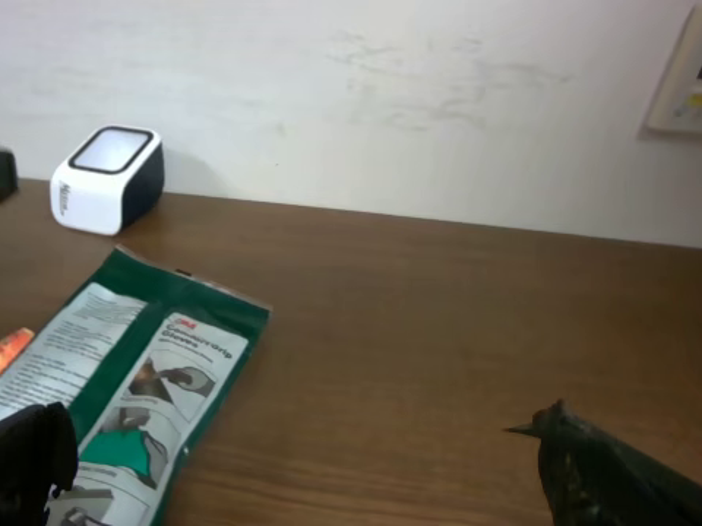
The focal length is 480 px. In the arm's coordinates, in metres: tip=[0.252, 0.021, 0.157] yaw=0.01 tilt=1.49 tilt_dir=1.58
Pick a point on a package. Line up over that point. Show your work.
Package: pixel (138, 357)
Spot straight below the gripper: below the image
Error right in the image ≈ -0.098 m
Error up in the image ≈ 0.177 m
Image right, in the arm's axes = (cos(yaw), sin(yaw)) = (cos(0.01), sin(0.01)) = (1.000, 0.010)
Image up, in the arm's axes = (-sin(yaw), cos(yaw)) = (-0.010, 1.000)
Move = error right × image right + error up × image up = -0.098 × (1.000, 0.010) + 0.177 × (-0.010, 1.000) = (-0.100, 0.176) m
Goal = tip + move = (0.252, 0.021) + (-0.100, 0.176) = (0.152, 0.197) m
Distance to move = √((-0.100)² + 0.176²) = 0.202 m
Lined up before the move (within 0.02 m)? 0.202 ≥ 0.02, so no
